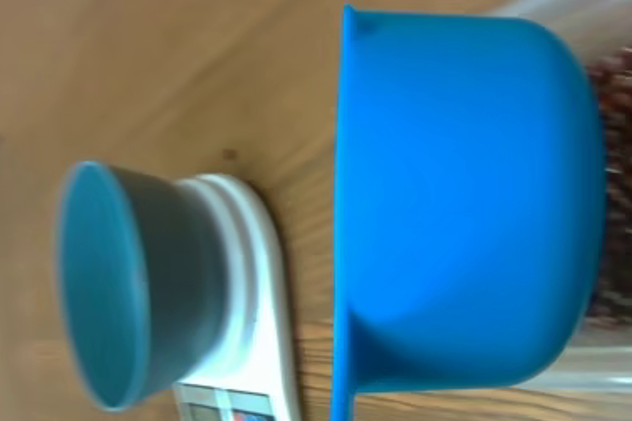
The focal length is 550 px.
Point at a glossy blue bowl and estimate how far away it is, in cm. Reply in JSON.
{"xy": [143, 279], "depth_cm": 30.1}
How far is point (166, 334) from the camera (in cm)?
31.9
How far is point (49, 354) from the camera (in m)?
0.835
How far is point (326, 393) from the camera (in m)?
0.358
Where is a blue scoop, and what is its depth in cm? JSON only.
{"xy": [470, 185], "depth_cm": 9.1}
